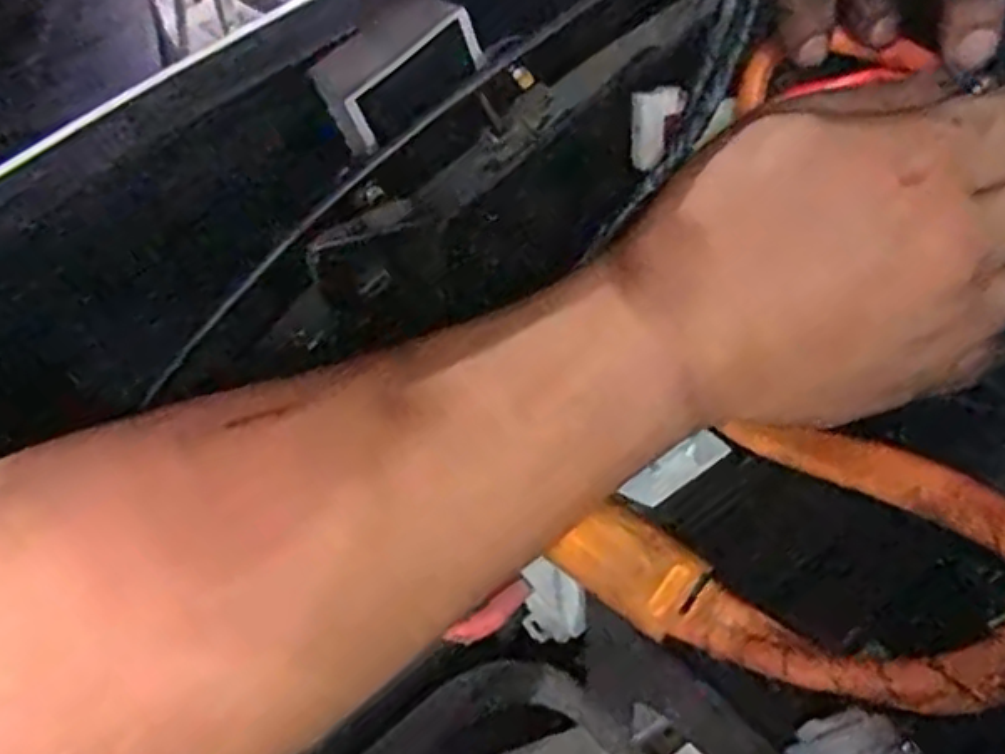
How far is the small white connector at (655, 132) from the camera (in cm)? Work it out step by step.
Edge pixels: (655, 87), (653, 168)
Actual size ≈ 2.6 cm
Apparent size = sqrt((655 - 653)^2 + (168 - 87)^2) = 81 px
Focal length ≈ 930 px
Distance = focal length * actual size / apparent size = 930 * 2.6 / 81 = 29.9 cm
